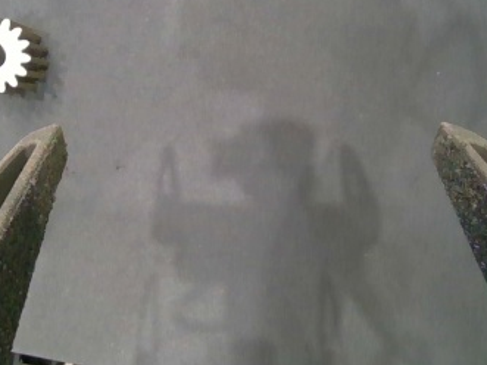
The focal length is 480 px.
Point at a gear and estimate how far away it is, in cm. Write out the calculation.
Position in the image: (3, 56)
Endpoints: (3, 19), (3, 91)
Size in the image = 91 - 19 = 72 px
Physical size ≈ 3.9 cm
Depth = focal length · physical size / size in the image = 480 · 3.9 / 72 = 26.0 cm
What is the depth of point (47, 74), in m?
0.285
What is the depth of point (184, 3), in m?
0.273
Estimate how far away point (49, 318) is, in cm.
29.9
